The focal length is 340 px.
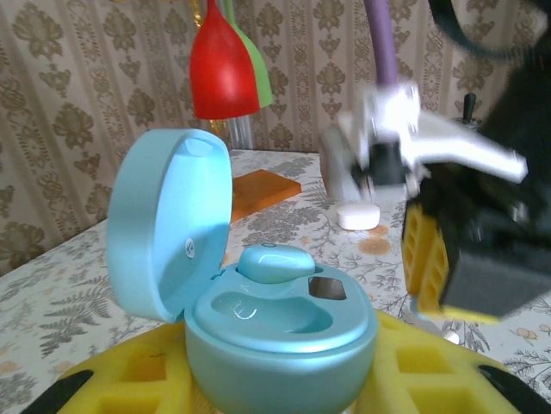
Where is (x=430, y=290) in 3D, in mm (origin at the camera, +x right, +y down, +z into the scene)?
(84, 45, 184)

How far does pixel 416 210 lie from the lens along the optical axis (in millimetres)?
196

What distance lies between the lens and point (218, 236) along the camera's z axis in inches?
3.85

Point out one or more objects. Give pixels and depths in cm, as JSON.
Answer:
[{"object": "open blue case", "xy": [284, 336], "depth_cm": 5.4}]

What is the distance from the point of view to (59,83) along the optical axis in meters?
0.505

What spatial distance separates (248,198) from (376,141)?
0.438 m

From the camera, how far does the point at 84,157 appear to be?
21.77 inches

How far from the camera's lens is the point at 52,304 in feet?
1.269

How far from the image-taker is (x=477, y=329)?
0.962 ft

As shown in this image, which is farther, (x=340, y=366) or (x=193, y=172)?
(x=193, y=172)

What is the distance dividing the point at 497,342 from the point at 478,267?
0.178 m

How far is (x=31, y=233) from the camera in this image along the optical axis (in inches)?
19.39

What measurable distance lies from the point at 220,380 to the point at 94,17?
65.9 centimetres

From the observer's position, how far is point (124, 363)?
63 millimetres

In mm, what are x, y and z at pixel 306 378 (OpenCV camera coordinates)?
(4, 27, 52)

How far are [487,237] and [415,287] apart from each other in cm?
6.4

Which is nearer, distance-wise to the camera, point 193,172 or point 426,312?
point 193,172
